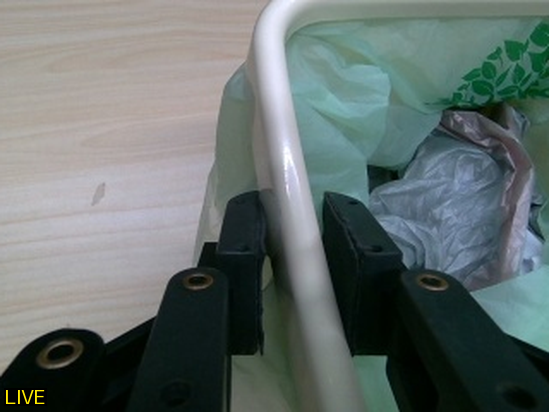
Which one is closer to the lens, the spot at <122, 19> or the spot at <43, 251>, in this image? Going with the spot at <43, 251>.
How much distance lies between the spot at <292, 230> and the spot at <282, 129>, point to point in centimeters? About 2.5 cm.
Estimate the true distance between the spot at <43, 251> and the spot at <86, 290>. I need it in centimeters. ~3.6 cm
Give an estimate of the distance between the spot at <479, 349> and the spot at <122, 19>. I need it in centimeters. 32.8 cm or so.
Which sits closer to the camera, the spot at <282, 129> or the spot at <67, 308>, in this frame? The nearer one is the spot at <282, 129>.
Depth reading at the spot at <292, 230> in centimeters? Its depth is about 8.5 cm.
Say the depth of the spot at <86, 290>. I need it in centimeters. 20.6 cm.
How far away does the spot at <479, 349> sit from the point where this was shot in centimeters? It's about 5.6 cm away.
